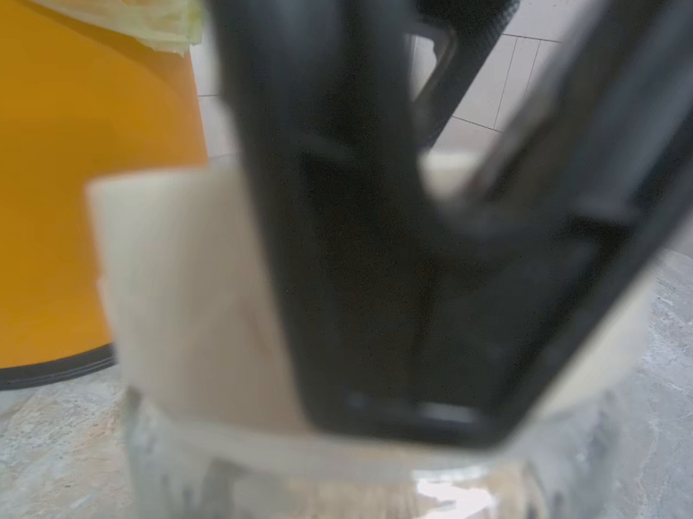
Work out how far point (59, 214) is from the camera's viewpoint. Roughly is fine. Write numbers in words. two hundred millimetres
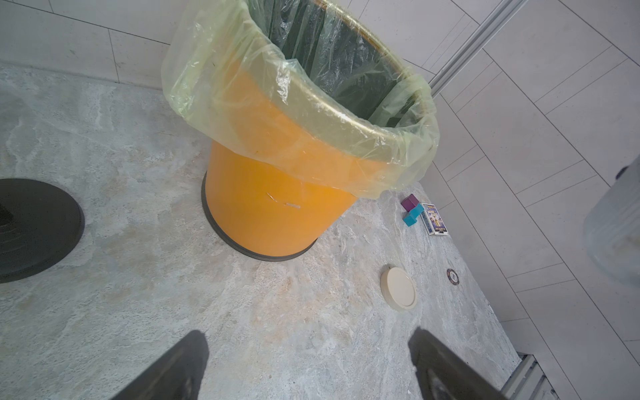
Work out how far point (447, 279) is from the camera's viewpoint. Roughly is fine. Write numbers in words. five hundred fifty-four millimetres
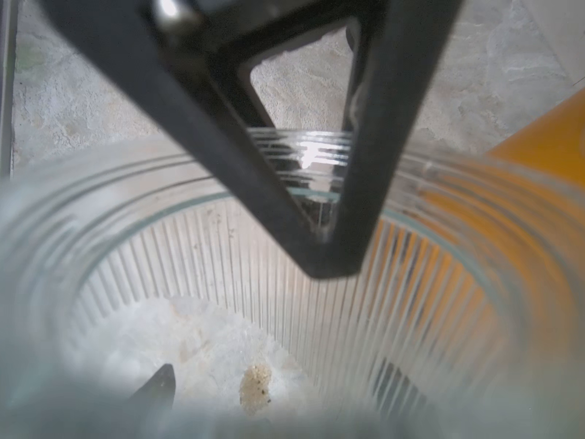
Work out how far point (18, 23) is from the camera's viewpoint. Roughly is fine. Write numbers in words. two hundred eighty-four millimetres
